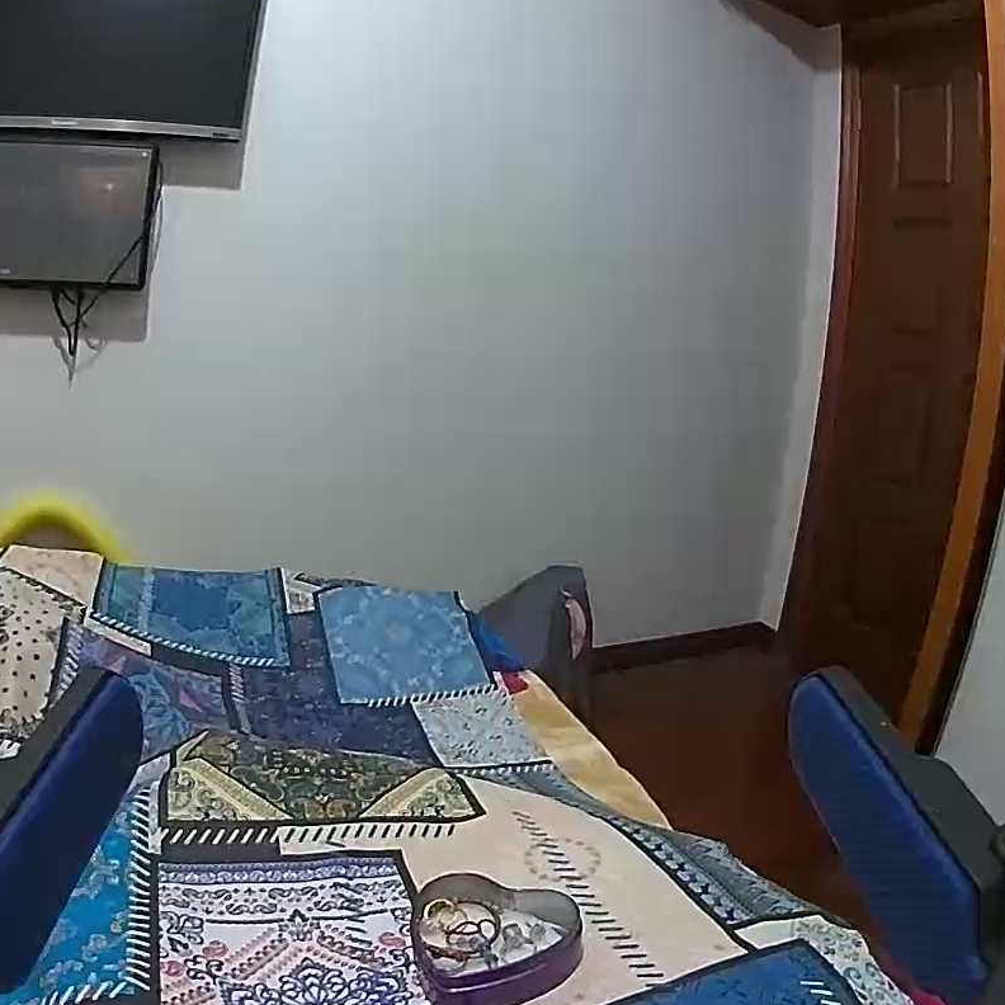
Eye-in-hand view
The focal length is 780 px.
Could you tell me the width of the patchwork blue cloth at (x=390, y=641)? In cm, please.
I'd put it at 18.5 centimetres.
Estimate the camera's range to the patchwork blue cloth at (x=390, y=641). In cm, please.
Somewhere near 96.0 centimetres.
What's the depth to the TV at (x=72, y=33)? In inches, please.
Its depth is about 47.9 inches.
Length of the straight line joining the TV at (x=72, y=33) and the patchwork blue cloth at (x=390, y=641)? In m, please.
Around 1.273 metres, point to point.
